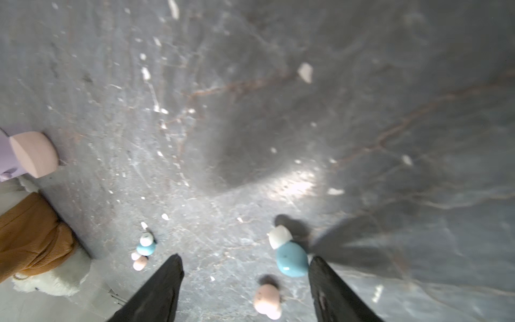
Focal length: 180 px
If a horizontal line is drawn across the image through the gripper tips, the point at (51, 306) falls below it.
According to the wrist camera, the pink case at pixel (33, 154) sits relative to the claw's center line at 0.004 metres up.
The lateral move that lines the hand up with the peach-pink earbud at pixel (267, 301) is 0.016 metres right.
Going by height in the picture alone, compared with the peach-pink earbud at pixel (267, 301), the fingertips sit higher.
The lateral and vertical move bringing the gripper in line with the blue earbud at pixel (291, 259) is 0.025 metres right and 0.000 metres up.
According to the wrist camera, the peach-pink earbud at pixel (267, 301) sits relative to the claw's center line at 0.047 metres down.
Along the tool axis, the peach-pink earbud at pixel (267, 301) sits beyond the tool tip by 0.008 metres.
